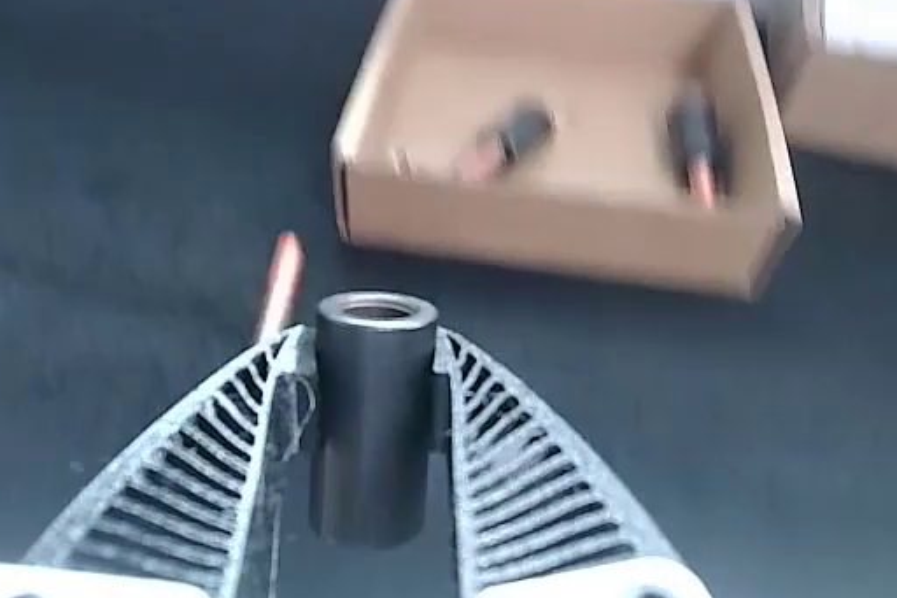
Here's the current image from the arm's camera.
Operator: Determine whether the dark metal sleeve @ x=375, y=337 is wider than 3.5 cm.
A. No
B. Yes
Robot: A. No
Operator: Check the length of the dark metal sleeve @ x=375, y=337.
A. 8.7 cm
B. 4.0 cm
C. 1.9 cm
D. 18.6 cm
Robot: B. 4.0 cm
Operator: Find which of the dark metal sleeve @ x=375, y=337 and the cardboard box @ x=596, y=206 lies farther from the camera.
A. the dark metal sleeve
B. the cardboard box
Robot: B. the cardboard box
